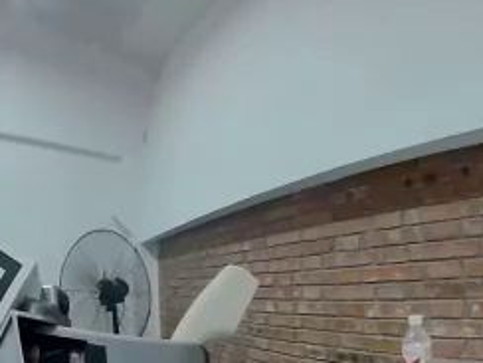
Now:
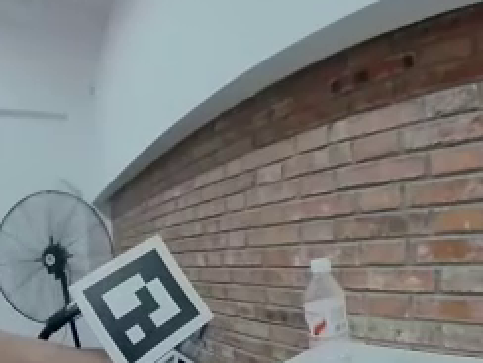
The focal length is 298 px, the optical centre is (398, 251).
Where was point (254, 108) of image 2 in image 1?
[332, 187]
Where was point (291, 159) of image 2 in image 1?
[368, 234]
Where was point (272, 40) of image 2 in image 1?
[364, 146]
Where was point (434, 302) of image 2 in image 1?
out of view
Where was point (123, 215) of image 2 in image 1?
[175, 257]
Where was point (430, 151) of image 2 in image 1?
[482, 238]
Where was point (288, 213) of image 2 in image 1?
[364, 275]
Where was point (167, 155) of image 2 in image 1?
[235, 212]
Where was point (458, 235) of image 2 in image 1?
out of view
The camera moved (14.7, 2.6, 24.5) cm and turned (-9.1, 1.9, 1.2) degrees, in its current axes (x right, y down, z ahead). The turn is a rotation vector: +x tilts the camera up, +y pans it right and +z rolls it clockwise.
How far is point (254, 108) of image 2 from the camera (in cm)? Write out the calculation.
Same point in image 1: (332, 187)
Lens distortion: too large to triangulate
Depth ≈ 82.3 cm
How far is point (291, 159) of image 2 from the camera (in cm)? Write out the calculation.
Same point in image 1: (368, 234)
Lens distortion: too large to triangulate
Depth ≈ 76.2 cm
